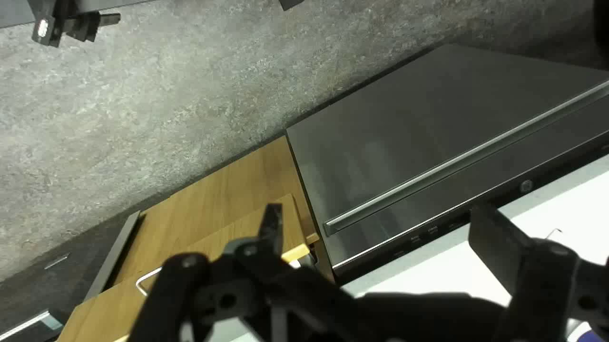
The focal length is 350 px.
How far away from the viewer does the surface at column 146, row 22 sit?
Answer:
Around 108.7 cm
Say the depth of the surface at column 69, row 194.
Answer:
Around 128.0 cm
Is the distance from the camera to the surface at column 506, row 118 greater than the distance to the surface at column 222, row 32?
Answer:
No
